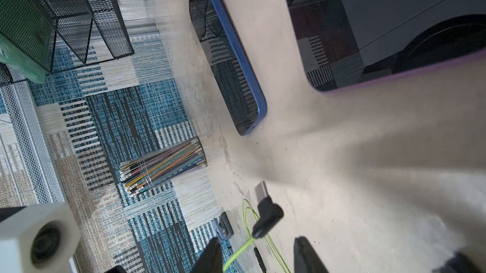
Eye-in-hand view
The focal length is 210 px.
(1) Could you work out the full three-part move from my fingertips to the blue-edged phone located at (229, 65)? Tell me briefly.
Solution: It needs 1.1 inches left, 2.3 inches up and 5.0 inches forward.
